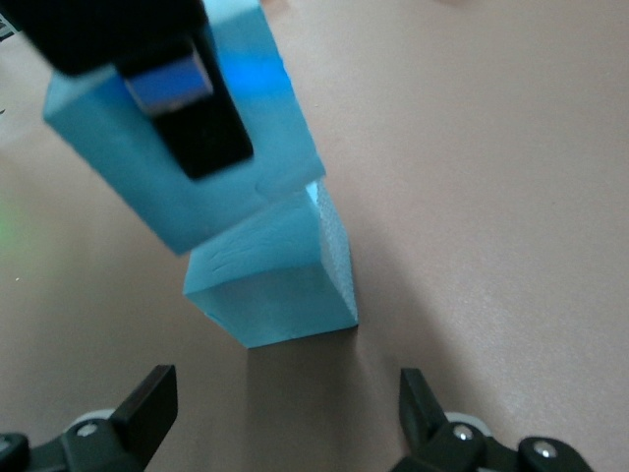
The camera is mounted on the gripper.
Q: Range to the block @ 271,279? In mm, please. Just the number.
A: 159
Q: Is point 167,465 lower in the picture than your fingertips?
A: yes
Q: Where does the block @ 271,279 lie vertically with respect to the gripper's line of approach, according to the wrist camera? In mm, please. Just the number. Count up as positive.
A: 42
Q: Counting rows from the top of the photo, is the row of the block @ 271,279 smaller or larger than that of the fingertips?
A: smaller
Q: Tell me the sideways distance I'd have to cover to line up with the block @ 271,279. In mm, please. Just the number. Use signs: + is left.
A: 8
